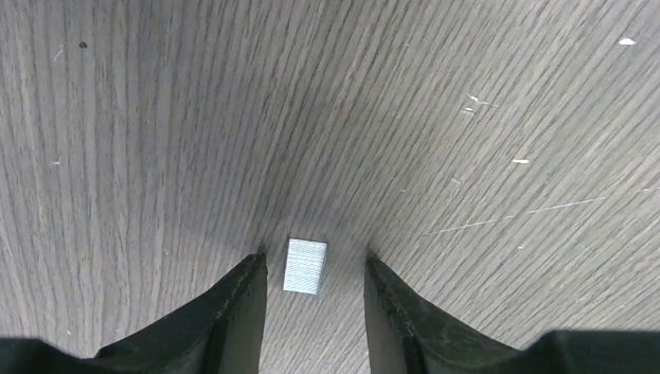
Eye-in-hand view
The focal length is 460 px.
which one closer to camera, the spot at pixel x=238, y=99 or the spot at pixel x=361, y=256?
=> The spot at pixel x=238, y=99
Less than 0.2 m between the lens and the spot at pixel x=441, y=25?
=> Yes
What depth does the camera see the spot at pixel x=94, y=244 at?
=> Approximately 0.148 m
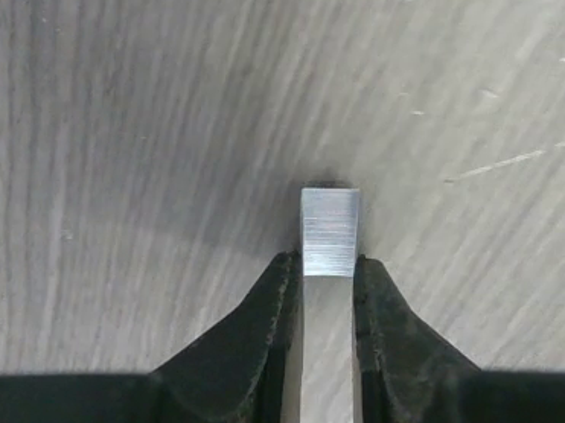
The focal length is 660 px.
which one closer to camera, the spot at pixel x=156, y=215 or the spot at pixel x=29, y=31?
=> The spot at pixel x=29, y=31
Less than 0.3 m between the lens and the spot at pixel x=54, y=54?
=> Yes
What depth does the camera see the spot at pixel x=37, y=154 at?
=> Approximately 0.135 m
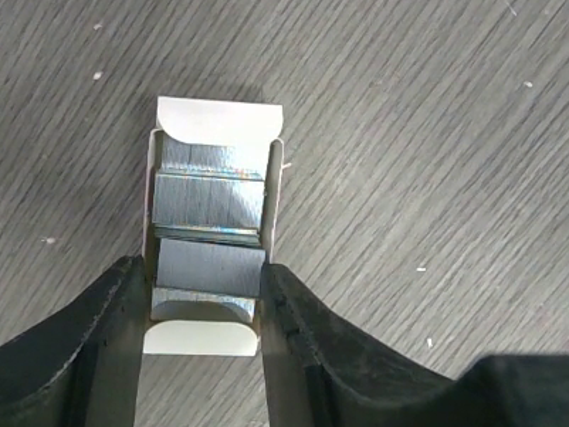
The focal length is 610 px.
which one closer to camera, the spot at pixel x=43, y=46 or the spot at pixel x=419, y=335?
=> The spot at pixel x=43, y=46
Less than 0.085 m between the lens and the spot at pixel x=158, y=229?
=> No
What depth does the camera see the spot at pixel x=466, y=114 at?
=> Approximately 0.166 m
